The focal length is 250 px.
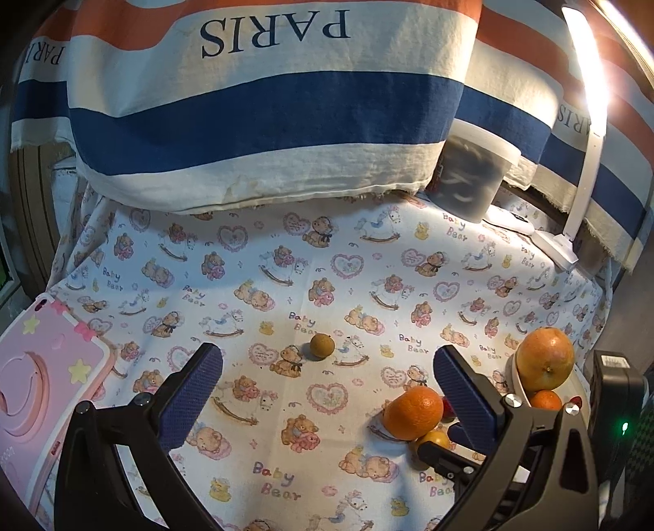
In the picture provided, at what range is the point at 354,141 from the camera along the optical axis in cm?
17.8

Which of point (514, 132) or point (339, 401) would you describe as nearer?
point (339, 401)

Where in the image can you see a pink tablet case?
(37, 388)

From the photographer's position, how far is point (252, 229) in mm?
259

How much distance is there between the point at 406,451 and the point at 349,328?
0.152 metres

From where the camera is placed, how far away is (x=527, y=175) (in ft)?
0.816

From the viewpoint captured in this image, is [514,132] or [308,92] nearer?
[308,92]

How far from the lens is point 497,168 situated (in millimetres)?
211

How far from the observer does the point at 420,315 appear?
0.304 meters

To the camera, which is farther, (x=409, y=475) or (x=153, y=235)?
(x=153, y=235)

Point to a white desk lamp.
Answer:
(588, 173)

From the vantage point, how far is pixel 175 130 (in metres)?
0.156

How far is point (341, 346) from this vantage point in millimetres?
256

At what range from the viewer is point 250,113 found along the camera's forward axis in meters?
0.161

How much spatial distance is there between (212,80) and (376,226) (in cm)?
20.5

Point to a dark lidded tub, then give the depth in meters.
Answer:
[470, 180], 0.231 meters

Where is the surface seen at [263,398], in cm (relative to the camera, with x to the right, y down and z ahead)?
(-5.2, 10.5, 18.7)

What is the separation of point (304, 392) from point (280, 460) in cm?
6.7

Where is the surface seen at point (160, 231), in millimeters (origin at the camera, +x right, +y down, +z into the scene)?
(-198, -50, 251)

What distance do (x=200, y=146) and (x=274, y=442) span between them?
0.241 metres

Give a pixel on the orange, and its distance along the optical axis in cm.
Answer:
[413,413], 15.7 cm
